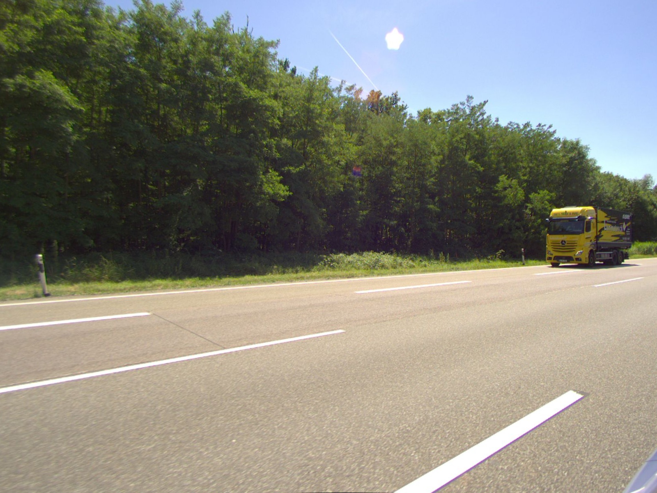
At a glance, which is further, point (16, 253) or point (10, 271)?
point (16, 253)

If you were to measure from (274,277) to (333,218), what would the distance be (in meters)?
13.4

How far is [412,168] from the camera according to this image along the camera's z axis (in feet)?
108

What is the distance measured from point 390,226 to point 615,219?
1653 centimetres

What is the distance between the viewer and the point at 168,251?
20.2 m

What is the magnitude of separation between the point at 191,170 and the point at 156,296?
9.47 meters

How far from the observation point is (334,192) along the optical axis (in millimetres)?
27990

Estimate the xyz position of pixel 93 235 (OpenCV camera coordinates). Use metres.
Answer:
(-10.99, -0.52, 19.54)

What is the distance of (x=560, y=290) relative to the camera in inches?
485

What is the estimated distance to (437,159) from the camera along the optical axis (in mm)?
31504

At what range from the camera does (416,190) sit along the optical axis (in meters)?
33.6

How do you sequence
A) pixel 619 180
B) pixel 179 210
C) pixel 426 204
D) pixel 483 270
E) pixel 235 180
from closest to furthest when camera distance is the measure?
pixel 179 210 < pixel 483 270 < pixel 235 180 < pixel 426 204 < pixel 619 180

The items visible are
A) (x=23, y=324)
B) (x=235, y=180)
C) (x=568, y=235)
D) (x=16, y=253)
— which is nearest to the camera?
(x=23, y=324)

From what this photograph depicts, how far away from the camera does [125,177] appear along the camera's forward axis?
21873mm

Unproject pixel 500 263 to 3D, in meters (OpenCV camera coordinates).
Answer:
(11.69, 1.12, 27.22)

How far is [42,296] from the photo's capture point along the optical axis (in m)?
11.4

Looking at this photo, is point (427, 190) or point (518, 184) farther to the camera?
point (427, 190)

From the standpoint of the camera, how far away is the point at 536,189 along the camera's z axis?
131 ft

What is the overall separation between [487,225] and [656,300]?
25950 mm

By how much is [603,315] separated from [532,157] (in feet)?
120

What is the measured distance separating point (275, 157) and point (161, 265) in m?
9.18

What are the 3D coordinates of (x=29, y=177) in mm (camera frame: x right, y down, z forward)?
(-11743, -2626, 16507)

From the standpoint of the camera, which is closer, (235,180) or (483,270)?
(483,270)
